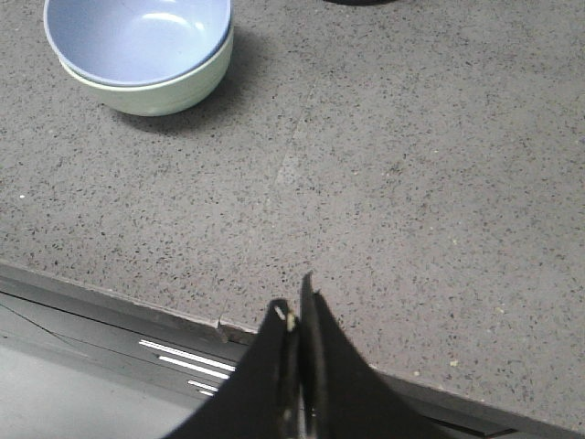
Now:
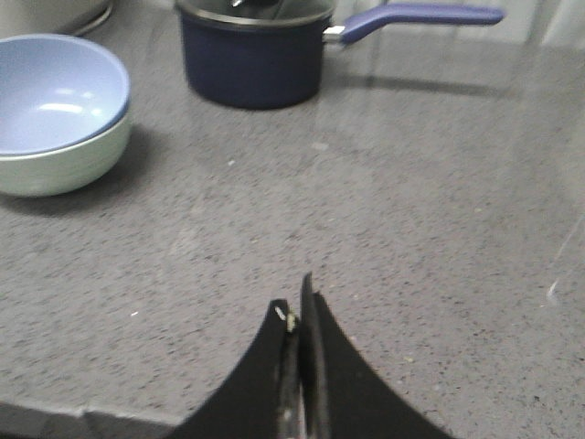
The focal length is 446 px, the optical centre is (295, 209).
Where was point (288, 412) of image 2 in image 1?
on the gripper
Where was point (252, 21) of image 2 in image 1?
out of view
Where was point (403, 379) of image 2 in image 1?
[492, 328]
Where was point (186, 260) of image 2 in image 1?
[291, 189]
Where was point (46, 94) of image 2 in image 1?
out of view
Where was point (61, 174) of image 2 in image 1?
[176, 99]
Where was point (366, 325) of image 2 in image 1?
[463, 272]
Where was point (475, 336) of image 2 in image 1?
[571, 291]
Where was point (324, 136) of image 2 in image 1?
[435, 41]
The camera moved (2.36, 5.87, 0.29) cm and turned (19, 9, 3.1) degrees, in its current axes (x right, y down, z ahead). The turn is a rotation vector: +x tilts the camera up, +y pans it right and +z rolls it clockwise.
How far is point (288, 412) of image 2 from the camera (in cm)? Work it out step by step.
In image 1: it moves with the camera, so can't triangulate
Depth ~ 7.0 cm
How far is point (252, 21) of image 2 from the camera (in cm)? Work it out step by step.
In image 1: out of view, so can't triangulate
Depth ~ 41.5 cm
